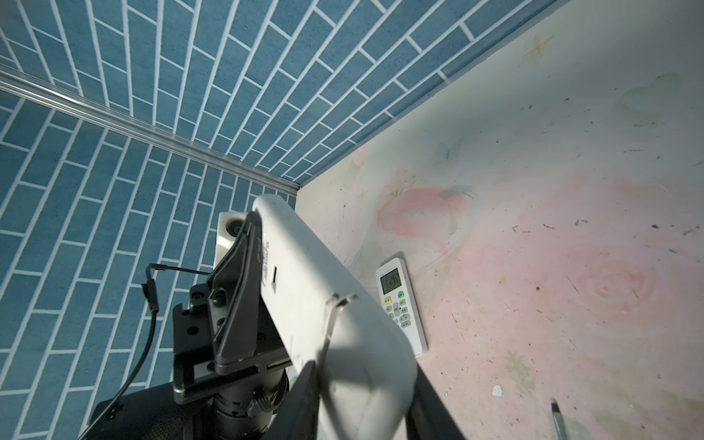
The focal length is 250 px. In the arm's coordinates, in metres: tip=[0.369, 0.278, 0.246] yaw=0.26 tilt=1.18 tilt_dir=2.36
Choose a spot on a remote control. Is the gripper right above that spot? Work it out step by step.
Remote control: pixel (305, 290)
Spot straight below the gripper: (355, 372)
Offset right in the picture ~ -0.008 m
Offset up in the picture ~ 0.028 m
Picture right, in the arm's axes = (cos(yaw), sin(yaw)) = (cos(0.26), sin(0.26)) = (0.966, 0.257)
Picture up, in the arm's axes = (-sin(yaw), cos(yaw)) = (-0.257, 0.966)
Move = offset right * picture right + offset up * picture up = -0.008 * (0.966, 0.257) + 0.028 * (-0.257, 0.966) = (-0.015, 0.025) m
New position = tip + move = (0.369, 0.278) + (-0.015, 0.025) = (0.354, 0.303) m
Distance to move = sqrt((-0.015)**2 + 0.025**2) = 0.029 m
Lined up (within 0.02 m)? 0.029 >= 0.02, so no
